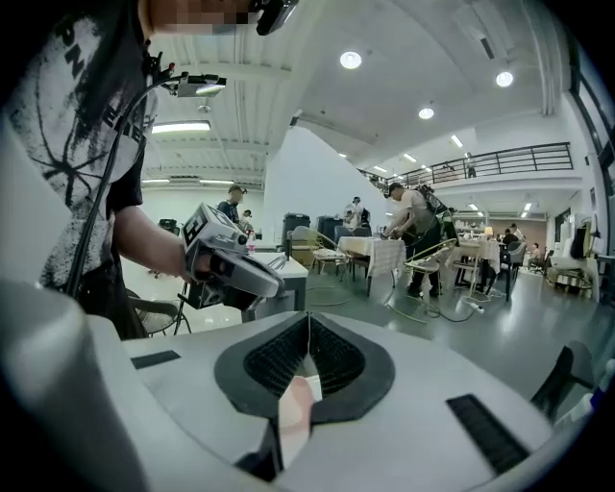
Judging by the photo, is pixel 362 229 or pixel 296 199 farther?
pixel 296 199

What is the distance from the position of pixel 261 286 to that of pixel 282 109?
2285mm

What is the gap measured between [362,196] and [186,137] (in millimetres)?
5037

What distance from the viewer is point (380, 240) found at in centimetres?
149.1

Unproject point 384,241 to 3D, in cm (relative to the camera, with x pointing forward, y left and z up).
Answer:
(152.6, -86.6, -0.2)

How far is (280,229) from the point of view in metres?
3.03

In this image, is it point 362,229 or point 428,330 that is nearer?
point 428,330

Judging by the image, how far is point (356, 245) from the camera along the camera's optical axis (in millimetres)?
1700

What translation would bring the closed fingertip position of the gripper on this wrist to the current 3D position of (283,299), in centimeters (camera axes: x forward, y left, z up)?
(104.9, 18.9, -42.7)

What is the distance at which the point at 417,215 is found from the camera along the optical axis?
4.587ft

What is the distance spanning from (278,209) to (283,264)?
2156mm

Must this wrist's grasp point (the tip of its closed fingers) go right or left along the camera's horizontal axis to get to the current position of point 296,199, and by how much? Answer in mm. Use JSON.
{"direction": "left", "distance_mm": 243}

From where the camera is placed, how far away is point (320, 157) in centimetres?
357.6

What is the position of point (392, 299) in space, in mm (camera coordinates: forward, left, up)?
(1452, -959, -654)

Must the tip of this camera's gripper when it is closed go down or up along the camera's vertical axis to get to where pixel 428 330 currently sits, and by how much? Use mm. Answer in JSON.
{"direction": "down", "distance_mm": 653}

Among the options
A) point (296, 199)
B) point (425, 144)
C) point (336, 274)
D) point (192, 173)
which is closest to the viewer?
point (336, 274)

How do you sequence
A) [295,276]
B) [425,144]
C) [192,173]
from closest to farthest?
[295,276]
[192,173]
[425,144]

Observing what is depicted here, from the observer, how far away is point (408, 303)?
4.329 feet

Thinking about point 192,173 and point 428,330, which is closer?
point 428,330

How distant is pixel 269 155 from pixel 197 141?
172.6 centimetres

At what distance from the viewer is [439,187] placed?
162.47 inches

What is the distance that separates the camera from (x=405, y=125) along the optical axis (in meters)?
4.39

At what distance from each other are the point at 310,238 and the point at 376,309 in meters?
1.61

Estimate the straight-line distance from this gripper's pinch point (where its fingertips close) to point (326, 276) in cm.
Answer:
223.1

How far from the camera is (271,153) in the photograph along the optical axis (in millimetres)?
2595

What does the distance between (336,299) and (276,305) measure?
0.73m

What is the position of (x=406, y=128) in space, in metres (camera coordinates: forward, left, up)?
(4.509, -4.180, 4.773)
